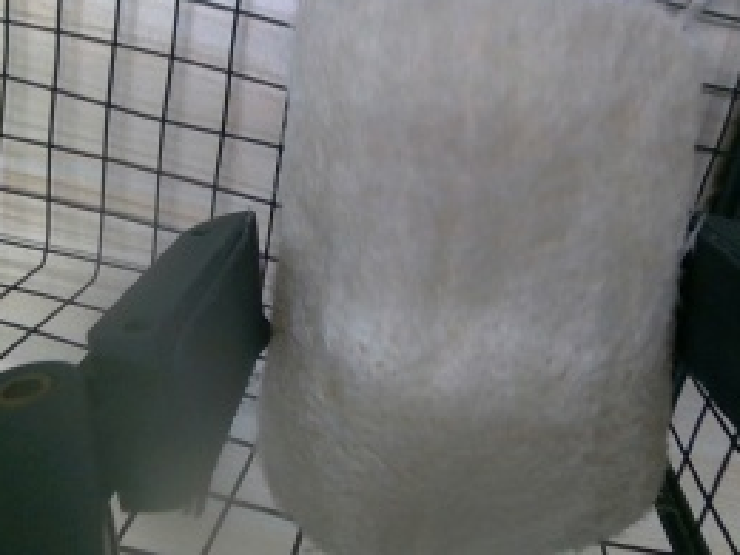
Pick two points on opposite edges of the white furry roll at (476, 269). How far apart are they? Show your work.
Actual size ≈ 4.9 cm
Edge pixels: (276, 251), (676, 287)
Apparent size = √((676 − 276)² + (287 − 251)²) = 402 px
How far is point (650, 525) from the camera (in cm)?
15.3
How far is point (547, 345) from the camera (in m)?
0.07
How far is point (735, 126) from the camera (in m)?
0.13
